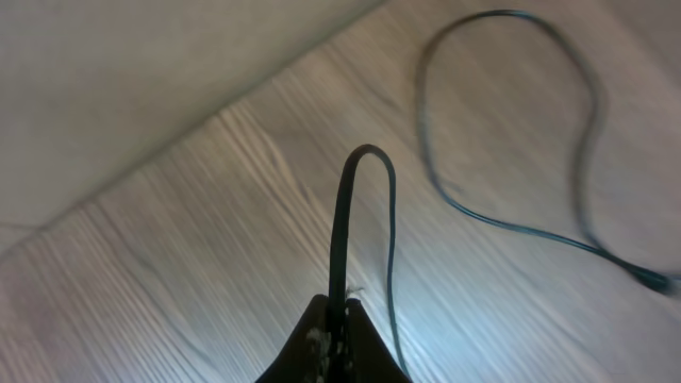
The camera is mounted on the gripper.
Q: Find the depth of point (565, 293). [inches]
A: It's about 12.7 in away.
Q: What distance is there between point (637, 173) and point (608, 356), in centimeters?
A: Close to 18.0 cm.
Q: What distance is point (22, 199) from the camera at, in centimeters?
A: 28.0 cm from the camera.
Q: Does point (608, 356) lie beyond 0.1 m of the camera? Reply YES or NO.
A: YES
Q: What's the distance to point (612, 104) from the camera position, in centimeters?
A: 35.3 cm or so.
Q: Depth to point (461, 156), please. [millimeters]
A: Roughly 343 mm.
